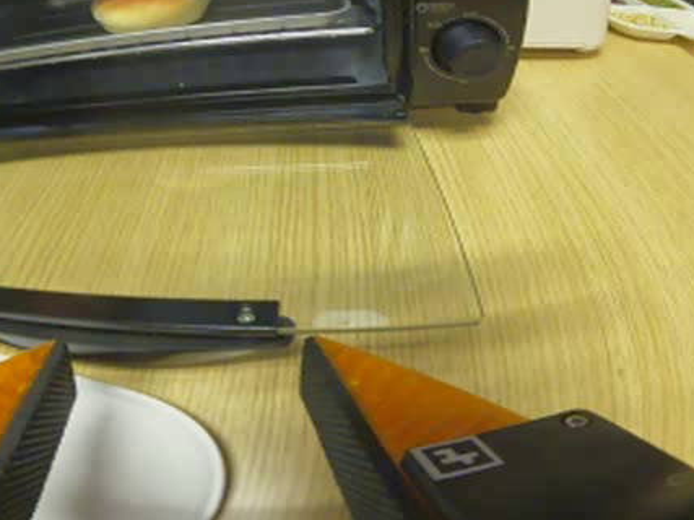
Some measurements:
[INFO] white plate (x, y): (137, 491)
[INFO] lens-to-spot at (633, 134) distance: 284mm
[INFO] range offset the toaster oven door at pixel (171, 228) behind the spot at (273, 455): 74mm
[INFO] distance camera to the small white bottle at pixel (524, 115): not in view
